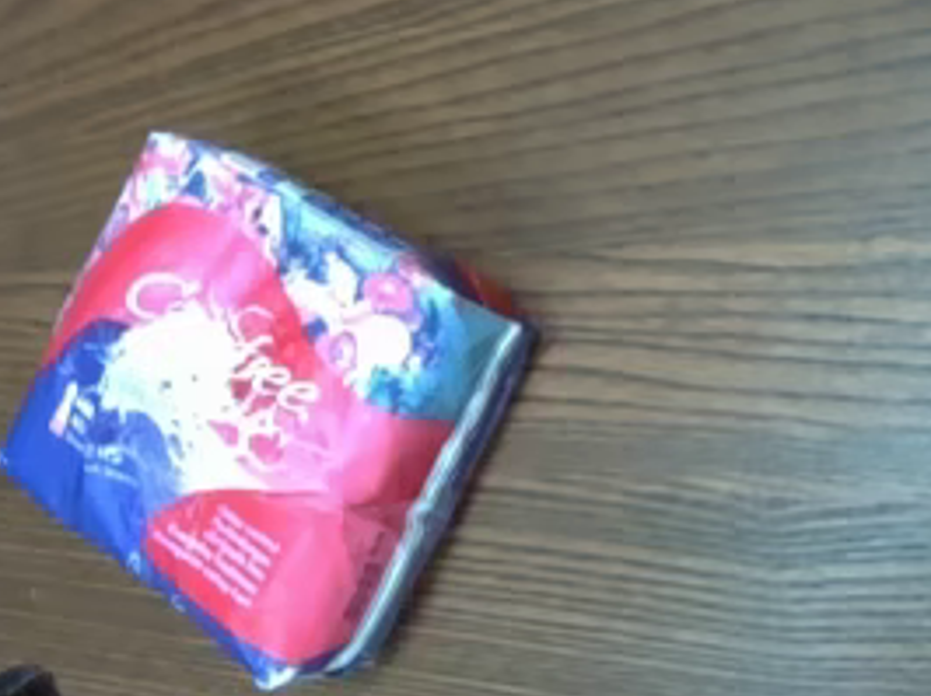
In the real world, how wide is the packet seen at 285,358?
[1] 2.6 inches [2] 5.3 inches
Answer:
2
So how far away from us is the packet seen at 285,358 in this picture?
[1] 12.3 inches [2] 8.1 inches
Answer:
1
